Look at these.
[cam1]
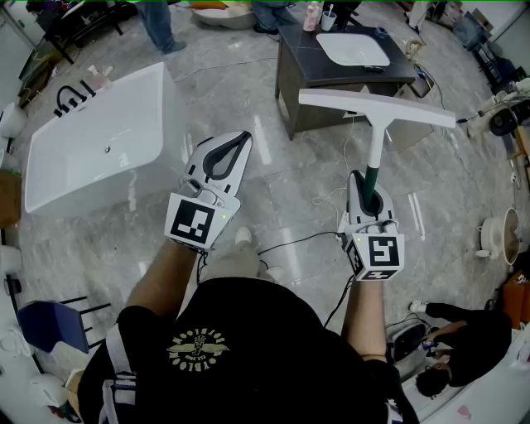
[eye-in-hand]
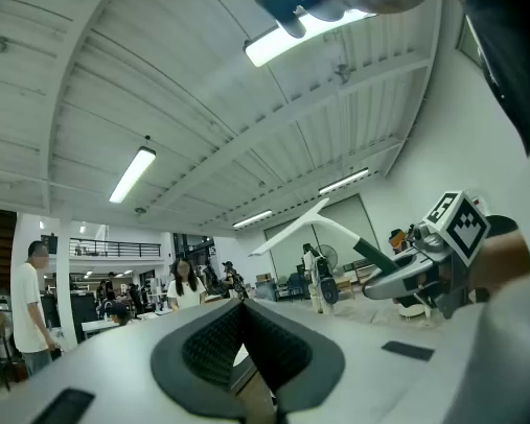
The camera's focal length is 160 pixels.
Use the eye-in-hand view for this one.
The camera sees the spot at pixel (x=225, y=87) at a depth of 4.3ft.
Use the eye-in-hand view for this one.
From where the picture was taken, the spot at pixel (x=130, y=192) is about 7.0ft away.
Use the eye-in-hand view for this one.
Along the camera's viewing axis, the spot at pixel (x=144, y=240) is 16.6ft out.
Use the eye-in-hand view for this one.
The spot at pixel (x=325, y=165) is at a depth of 11.0ft.
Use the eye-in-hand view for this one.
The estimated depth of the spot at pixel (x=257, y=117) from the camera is 5.8ft.
